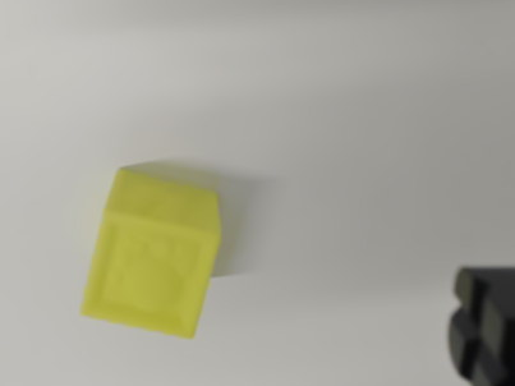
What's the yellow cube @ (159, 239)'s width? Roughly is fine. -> Approximately 53 millimeters.
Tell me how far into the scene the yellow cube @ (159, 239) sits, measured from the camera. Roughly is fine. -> Close to 291 millimeters.
